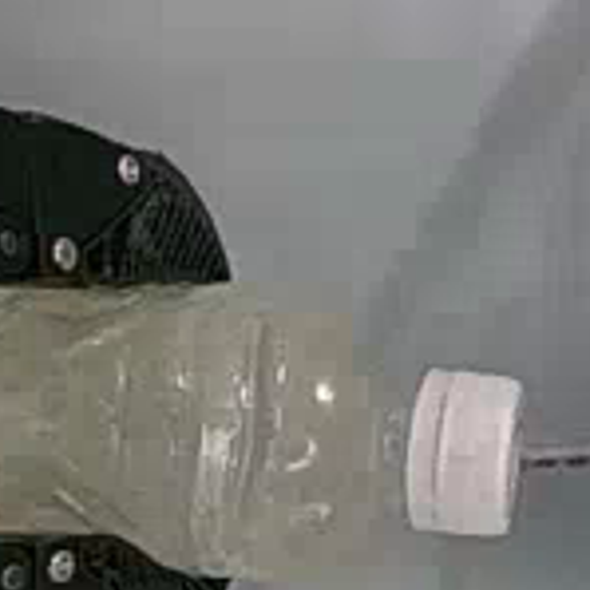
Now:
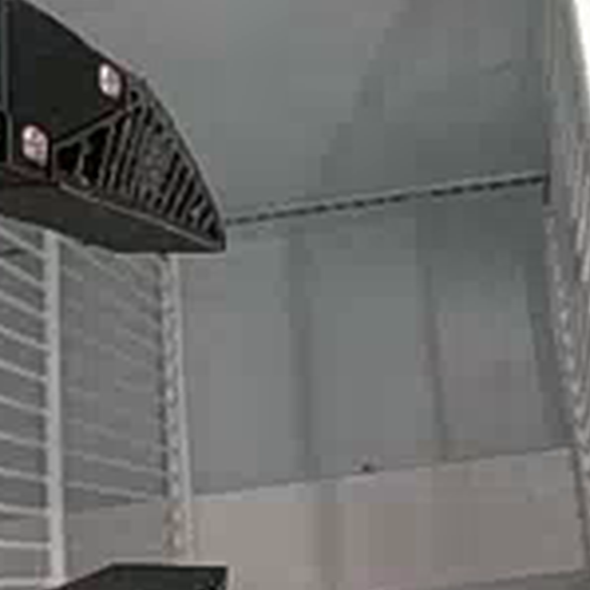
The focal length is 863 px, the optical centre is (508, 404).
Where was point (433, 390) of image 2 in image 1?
out of view
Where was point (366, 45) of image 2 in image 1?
[400, 206]
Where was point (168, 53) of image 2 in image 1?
hidden
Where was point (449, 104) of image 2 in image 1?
[526, 328]
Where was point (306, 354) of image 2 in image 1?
out of view
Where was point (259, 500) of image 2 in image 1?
out of view
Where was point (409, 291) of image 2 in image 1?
out of view
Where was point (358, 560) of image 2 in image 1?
out of view
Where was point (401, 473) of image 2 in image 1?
out of view
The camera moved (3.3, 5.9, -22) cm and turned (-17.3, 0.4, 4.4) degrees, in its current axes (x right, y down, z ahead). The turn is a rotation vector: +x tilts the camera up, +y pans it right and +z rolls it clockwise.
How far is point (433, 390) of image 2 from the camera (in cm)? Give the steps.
In image 1: out of view, so can't triangulate
Depth by eye ≈ 62.6 cm
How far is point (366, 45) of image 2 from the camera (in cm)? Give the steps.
In image 1: (400, 206)
Lens distortion: small
Corrected for the turn = (400, 206) rotated by (17.3, -0.4, -4.4) degrees = (352, -88)
Parallax in y = -88 - 45 = -133 px
Pixels from centre = -88 - 404 = -492 px
Depth = (focal length × move down - pixels from centre × move ahead) / parallax = (863 × 5.9 - (-492) × (-22)) / (-133) = (5091.7 - 10824) / (-133) = -5732.3 / (-133) = 43.1 cm
